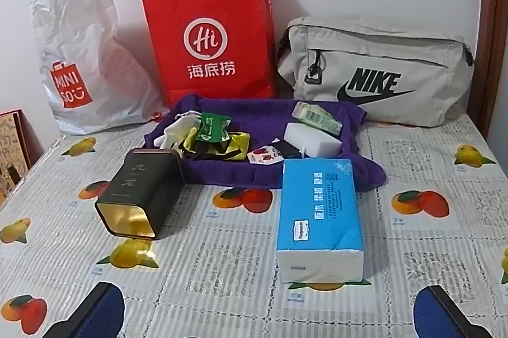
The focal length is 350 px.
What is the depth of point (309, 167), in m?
0.424
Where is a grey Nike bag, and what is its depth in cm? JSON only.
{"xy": [403, 74], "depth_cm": 55.7}
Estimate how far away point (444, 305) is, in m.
0.089
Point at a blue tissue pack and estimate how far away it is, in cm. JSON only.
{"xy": [319, 230], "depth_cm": 34.3}
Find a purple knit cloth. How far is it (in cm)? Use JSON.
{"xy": [263, 119], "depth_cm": 63.8}
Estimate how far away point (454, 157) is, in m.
0.514
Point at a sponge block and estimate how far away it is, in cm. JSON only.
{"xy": [307, 139], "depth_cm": 51.4}
